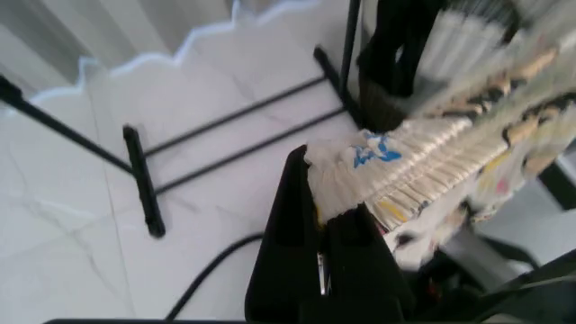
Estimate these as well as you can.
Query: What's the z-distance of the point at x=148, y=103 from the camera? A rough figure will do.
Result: 1.05 m.
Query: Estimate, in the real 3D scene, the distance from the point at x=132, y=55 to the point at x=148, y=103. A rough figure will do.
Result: 0.23 m.
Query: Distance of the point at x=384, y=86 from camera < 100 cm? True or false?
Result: True.
